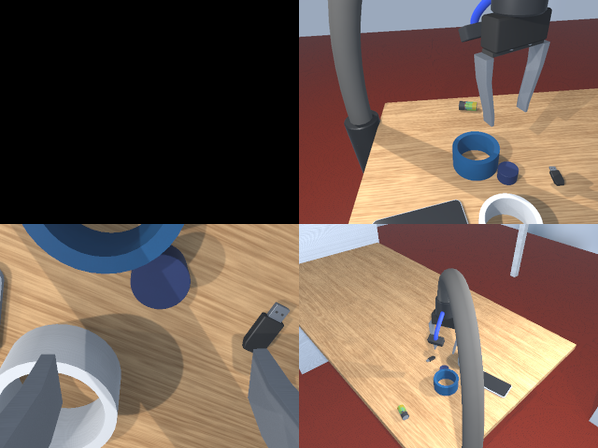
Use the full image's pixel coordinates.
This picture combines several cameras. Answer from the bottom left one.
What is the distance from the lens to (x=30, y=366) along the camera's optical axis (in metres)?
0.26

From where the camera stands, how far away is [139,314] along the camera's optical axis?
290mm

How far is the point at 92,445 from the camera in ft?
0.97

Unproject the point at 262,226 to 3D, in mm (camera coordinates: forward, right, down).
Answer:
(254, 78, -76)

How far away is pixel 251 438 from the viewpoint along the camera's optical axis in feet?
1.18

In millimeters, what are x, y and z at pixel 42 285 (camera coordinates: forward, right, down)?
(276, -79, -37)

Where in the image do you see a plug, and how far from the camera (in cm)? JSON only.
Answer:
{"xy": [265, 329], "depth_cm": 28.9}

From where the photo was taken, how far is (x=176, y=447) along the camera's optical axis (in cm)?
36.6

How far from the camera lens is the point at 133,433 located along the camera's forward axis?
0.36m

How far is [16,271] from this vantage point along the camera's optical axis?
27.0 centimetres

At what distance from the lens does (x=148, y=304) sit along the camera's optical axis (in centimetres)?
25.8

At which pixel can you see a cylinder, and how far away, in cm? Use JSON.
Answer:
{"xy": [162, 280], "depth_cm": 24.8}
